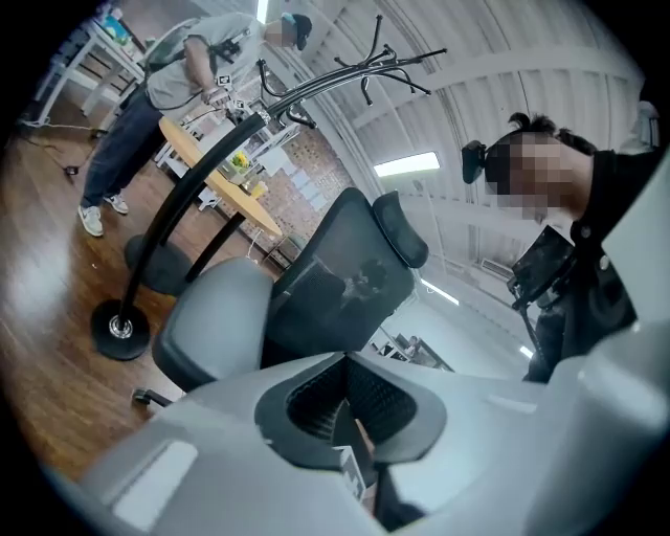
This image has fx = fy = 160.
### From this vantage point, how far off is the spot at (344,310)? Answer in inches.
About 20.3 inches from the camera.

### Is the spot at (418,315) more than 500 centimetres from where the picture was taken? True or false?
False.

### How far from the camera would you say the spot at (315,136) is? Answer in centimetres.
Close to 220.7 centimetres.

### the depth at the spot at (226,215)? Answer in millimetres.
Its depth is about 2126 millimetres.

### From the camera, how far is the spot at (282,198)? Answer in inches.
About 94.1 inches from the camera.

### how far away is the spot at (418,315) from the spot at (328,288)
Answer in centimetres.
approx 405.9 centimetres

